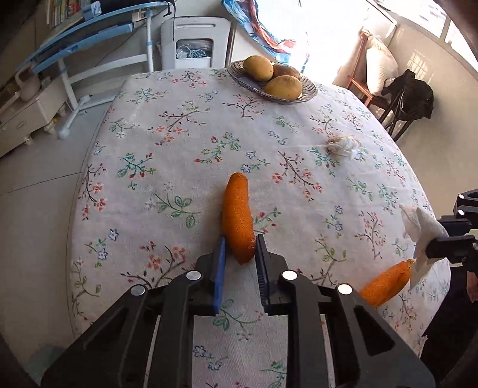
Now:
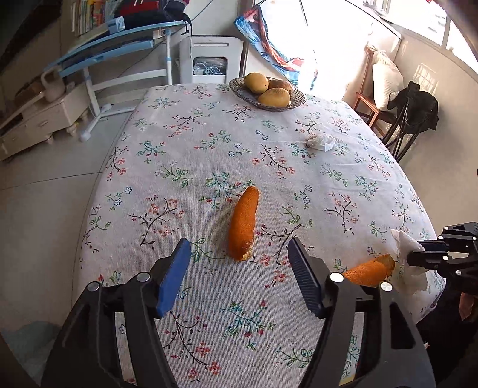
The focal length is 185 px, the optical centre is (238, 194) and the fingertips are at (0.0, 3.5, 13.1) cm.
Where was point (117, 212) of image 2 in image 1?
[106, 271]
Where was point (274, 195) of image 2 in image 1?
[306, 225]
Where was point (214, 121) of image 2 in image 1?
[215, 119]
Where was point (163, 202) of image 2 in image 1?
[165, 252]
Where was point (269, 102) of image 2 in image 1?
[280, 93]
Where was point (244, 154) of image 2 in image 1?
[262, 167]
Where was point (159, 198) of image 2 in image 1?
[157, 245]
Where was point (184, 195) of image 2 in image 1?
[192, 239]
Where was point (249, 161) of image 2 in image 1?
[269, 178]
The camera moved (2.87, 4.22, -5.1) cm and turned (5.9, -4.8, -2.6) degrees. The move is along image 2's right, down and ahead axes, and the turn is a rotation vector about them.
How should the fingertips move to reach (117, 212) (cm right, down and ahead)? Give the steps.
In image 1: (106, 271)
Lens distortion: too large to triangulate
Depth by eye ≈ 15.0 cm
Right of the camera ≈ -11.6 cm
Down from the camera ≈ 1.8 cm
Offset = (right, down, depth) - fingertips = (-11.6, 1.8, 15.0) - (0.0, 3.5, 13.1) = (-11.6, -1.7, 1.9) cm
Between the fingers? no
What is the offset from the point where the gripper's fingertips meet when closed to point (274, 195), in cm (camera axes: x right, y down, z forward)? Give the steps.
In image 1: (306, 225)
Lens distortion: small
With the camera's turn undone = (306, 225) rotated by (-5.9, 4.8, 2.6) degrees = (324, 250)
Parallax in y = 250 - 195 = 55 px
Pixels from centre = 250 - 194 = 56 px
Depth = (focal length * move down - pixels from centre * move ahead) / parallax = (185 * 4.22 - 56 * (-5.1)) / 55 = (780.7 - (-285.6)) / 55 = 1066.3 / 55 = 19.4 cm
Right of the camera = (x - centre x) * depth / focal length = (274 - 238) * 19.4 / 185 = 3.8 cm
Down from the camera = (y - centre y) * depth / focal length = (195 - 194) * 19.4 / 185 = 0.1 cm
Offset = (right, down, depth) - fingertips = (3.8, 0.1, 19.4) - (0.0, 3.5, 13.1) = (3.8, -3.4, 6.3) cm
Between the fingers? no
